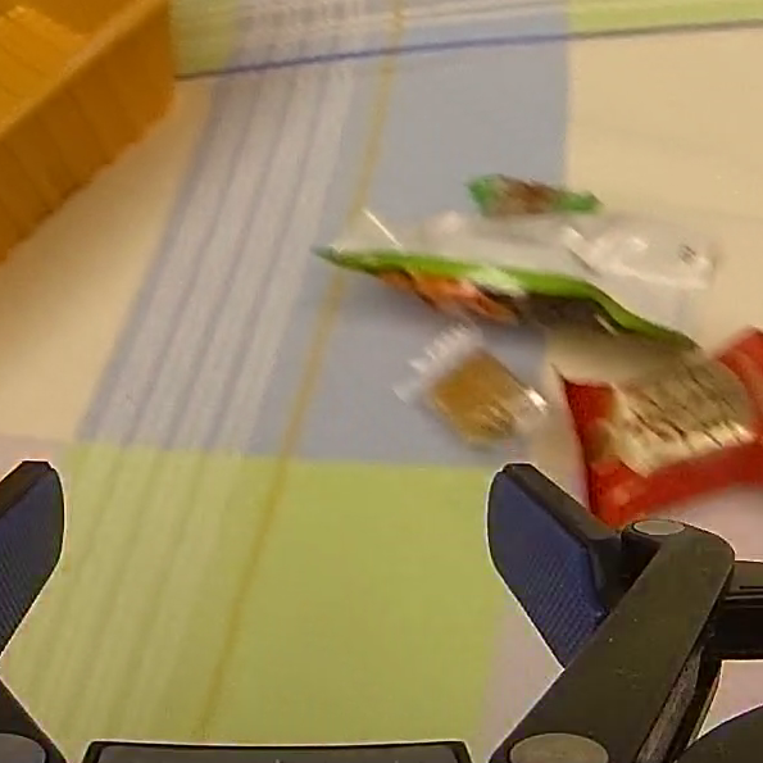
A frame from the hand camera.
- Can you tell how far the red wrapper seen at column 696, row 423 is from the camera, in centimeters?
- 20.7 centimeters
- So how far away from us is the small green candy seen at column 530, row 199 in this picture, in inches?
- 11.3 inches
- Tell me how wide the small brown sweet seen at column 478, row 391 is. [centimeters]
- 2.4 centimeters
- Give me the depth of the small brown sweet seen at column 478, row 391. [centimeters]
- 25.6 centimeters
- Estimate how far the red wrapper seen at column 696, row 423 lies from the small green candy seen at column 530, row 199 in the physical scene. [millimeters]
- 100 millimeters
